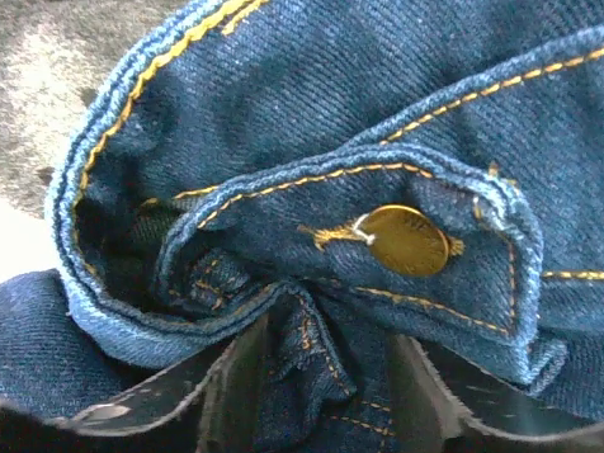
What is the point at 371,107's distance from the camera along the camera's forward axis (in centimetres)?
10.9

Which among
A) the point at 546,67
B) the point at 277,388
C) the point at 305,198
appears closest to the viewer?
the point at 546,67

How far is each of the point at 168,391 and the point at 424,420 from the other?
0.044 meters

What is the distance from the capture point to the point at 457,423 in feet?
0.209

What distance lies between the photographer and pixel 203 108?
11.5 centimetres

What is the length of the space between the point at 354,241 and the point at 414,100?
1.35 inches

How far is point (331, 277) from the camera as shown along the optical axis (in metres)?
0.127

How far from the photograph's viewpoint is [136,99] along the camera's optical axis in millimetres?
110

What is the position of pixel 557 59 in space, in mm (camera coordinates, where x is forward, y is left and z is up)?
(90, -47, 31)

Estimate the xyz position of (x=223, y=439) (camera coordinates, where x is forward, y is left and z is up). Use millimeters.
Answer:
(87, 14, -38)

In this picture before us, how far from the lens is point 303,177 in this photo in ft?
0.369

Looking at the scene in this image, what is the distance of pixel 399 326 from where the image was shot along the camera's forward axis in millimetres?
124

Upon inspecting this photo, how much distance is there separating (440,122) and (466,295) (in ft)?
0.124

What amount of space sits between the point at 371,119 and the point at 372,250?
0.097 ft

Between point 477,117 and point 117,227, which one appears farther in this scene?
point 117,227

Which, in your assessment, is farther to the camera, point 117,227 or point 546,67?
point 117,227

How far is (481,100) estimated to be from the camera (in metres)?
0.097

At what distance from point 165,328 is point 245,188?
0.039 metres

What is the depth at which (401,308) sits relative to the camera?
0.121m

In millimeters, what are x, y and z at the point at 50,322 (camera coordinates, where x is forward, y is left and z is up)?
(124, 62, -24)

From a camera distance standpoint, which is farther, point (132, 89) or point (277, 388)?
point (277, 388)

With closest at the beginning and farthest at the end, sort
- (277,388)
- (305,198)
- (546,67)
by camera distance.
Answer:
(546,67) < (305,198) < (277,388)

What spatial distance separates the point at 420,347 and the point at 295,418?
4.9cm
